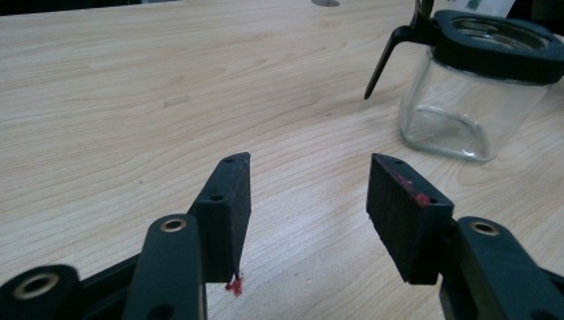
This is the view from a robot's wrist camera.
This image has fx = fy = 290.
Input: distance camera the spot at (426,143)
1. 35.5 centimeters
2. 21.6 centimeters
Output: 2.
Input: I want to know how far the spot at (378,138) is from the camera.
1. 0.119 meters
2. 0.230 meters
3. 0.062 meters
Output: 2.
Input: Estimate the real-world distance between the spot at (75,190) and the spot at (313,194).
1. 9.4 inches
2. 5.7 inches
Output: 2.
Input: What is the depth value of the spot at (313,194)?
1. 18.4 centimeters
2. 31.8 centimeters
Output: 1.
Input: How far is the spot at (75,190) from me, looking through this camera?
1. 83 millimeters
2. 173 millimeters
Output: 2.
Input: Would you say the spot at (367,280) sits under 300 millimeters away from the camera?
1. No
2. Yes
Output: 2.
